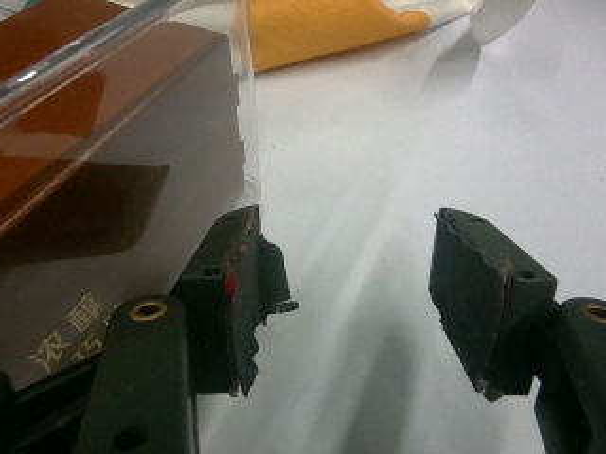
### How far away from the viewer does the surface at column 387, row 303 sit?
About 12.2 centimeters.

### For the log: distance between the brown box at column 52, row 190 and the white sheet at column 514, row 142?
Just about 16.5 centimeters.

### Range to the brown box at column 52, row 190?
Its depth is about 6.7 centimeters.

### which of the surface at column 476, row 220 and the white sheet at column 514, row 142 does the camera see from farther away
The white sheet at column 514, row 142 is more distant.

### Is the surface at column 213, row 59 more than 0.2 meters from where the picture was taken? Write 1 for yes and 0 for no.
0

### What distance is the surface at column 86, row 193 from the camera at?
It's about 7.4 centimeters away.

